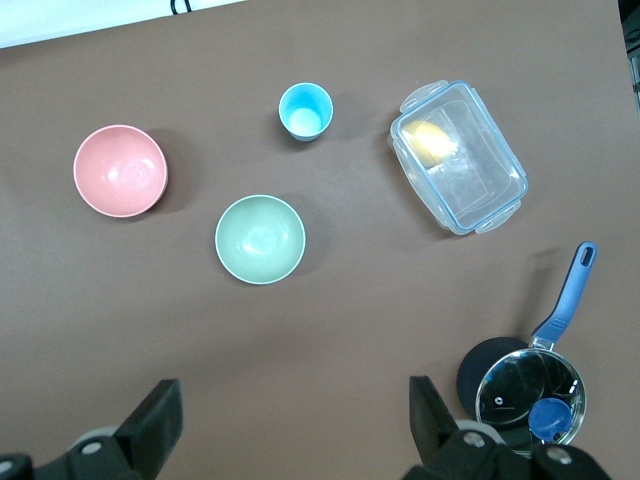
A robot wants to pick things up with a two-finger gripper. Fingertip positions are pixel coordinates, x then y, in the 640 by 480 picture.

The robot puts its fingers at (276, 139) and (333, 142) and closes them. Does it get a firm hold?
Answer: No

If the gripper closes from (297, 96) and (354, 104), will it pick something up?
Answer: No

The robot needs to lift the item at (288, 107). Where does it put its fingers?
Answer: [[276, 113], [334, 115]]

